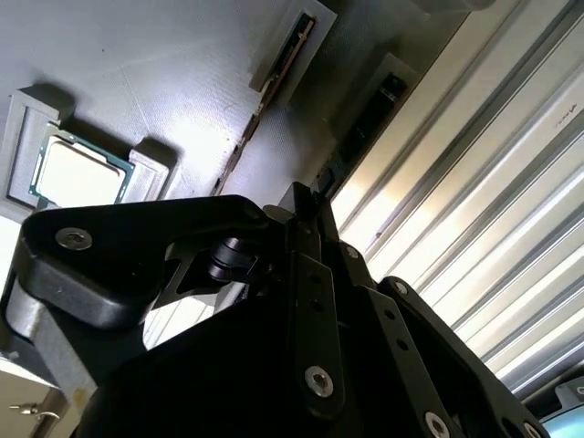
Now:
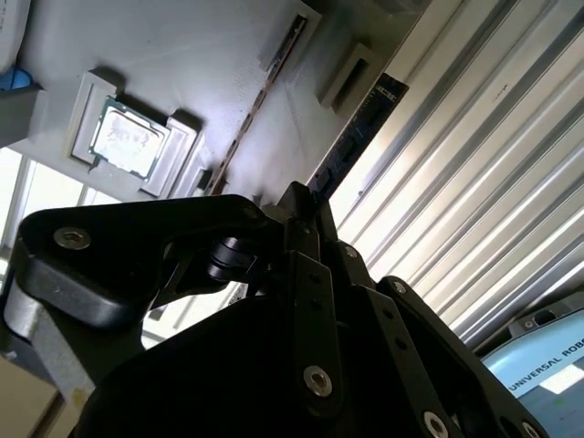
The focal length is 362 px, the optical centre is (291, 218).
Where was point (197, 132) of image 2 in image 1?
[170, 168]
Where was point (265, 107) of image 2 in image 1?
[258, 136]
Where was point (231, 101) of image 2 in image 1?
[214, 128]
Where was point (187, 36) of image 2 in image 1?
[153, 42]
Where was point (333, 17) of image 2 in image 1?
[351, 17]
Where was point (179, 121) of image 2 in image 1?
[145, 155]
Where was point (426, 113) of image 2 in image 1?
[468, 141]
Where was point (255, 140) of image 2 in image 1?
[245, 178]
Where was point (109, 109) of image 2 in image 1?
[52, 139]
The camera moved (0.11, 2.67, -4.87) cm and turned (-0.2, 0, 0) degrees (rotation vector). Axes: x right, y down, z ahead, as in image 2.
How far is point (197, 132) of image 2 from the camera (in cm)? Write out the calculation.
In image 1: (170, 168)
Lens distortion: small
Without the rotation = (170, 168) rotated by (0.2, 0, 0) degrees = (170, 167)
Shift in y = 167 − 132 = 35 px
Pixels from centre = 167 − 218 = -51 px
Depth = (focal length × move down − pixels from centre × move ahead) ÷ shift = (362 × 2.67 − (-51) × (-4.87)) ÷ 35 = (966.54 − 248.37) ÷ 35 = 718.17 ÷ 35 = 20.5 cm
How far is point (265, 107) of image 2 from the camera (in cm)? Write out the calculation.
In image 1: (258, 136)
Lens distortion: small
Without the rotation = (258, 136) rotated by (0.2, 0, 0) degrees = (258, 135)
Shift in y = 135 − 107 = 28 px
Pixels from centre = 135 − 218 = -83 px
Depth = (focal length × move down − pixels from centre × move ahead) ÷ shift = (362 × 2.67 − (-83) × (-4.87)) ÷ 28 = (966.54 − 404.21) ÷ 28 = 562.33 ÷ 28 = 20.1 cm
